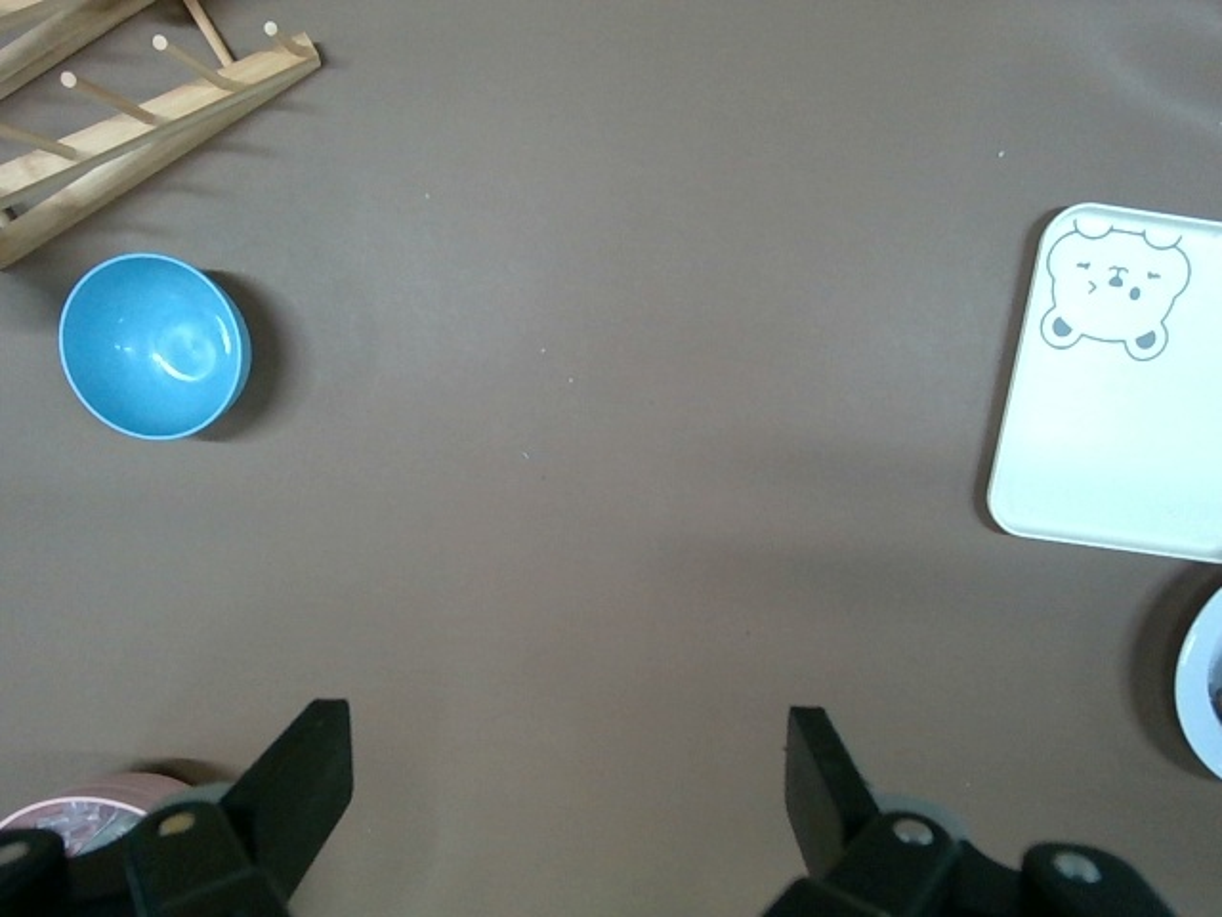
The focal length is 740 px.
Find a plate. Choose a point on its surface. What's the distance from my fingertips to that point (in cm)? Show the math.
Where the fingertips would meet: pixel (570, 746), depth ≈ 16.4 cm
Plate: pixel (1110, 444), depth ≈ 60.4 cm
Forward = object depth - fingertip depth = 60.4 - 16.4 = 44.0 cm
Right of the fingertips ≈ 41.6 cm
Down from the fingertips ≈ -8.1 cm
Distance = √(forward² + right² + down²) = √(44.0² + 41.6² + (-8.1)²) = 61.1 cm
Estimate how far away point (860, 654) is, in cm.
62.8
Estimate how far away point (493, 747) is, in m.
0.64
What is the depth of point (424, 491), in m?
0.61
